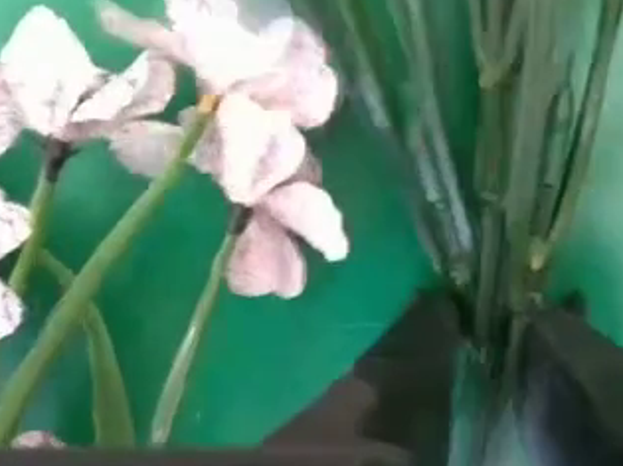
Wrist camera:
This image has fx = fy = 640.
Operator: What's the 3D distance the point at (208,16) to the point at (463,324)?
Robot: I get 2.4 inches.
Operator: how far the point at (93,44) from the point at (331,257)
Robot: Best guess: 2.1 inches.
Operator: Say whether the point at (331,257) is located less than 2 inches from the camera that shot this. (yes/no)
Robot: No
